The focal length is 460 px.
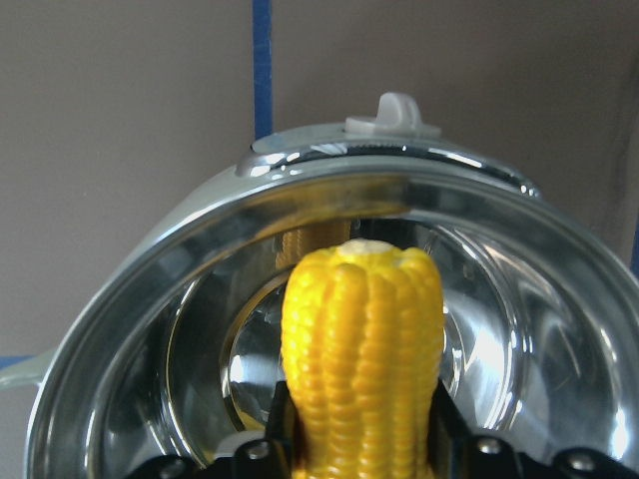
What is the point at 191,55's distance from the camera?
0.818 ft

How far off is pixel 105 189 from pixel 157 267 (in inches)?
5.84

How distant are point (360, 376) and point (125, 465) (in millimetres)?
116

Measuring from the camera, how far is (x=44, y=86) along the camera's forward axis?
24.8 centimetres

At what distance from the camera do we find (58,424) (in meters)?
0.15

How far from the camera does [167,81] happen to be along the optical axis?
0.25 m

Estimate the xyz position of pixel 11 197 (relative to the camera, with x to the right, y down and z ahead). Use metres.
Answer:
(-0.177, -0.024, 0.261)

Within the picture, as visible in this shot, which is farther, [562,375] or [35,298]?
[35,298]

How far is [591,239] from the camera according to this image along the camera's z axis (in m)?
0.16

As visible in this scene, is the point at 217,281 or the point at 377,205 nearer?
the point at 377,205

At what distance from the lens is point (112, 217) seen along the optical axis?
26.7 cm

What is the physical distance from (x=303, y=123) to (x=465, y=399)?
17.4 cm

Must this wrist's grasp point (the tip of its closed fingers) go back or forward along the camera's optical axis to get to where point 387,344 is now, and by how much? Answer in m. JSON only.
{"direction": "back", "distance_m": 0.037}

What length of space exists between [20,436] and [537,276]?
1.061 ft

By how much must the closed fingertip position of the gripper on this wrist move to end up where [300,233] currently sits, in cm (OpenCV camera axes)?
(-2.2, -6.1, 3.1)

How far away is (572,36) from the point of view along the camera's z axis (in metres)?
0.26

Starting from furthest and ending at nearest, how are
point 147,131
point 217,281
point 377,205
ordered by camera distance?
1. point 147,131
2. point 217,281
3. point 377,205

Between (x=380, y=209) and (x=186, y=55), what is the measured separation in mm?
165

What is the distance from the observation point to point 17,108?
0.819 ft

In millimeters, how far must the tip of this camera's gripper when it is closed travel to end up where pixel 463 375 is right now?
103

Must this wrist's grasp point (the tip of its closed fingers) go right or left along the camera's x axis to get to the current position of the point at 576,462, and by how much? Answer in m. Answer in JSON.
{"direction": "right", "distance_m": 0.044}

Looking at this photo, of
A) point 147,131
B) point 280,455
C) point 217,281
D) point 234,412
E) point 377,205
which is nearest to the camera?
point 280,455

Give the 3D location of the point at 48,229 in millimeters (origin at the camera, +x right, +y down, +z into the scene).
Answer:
(-159, -6, 266)

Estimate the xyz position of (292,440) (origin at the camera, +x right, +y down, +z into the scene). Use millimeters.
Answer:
(-9, 55, 126)

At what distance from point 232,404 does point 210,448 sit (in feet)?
0.07

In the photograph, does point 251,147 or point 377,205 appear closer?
point 377,205

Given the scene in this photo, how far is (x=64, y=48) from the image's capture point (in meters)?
0.24
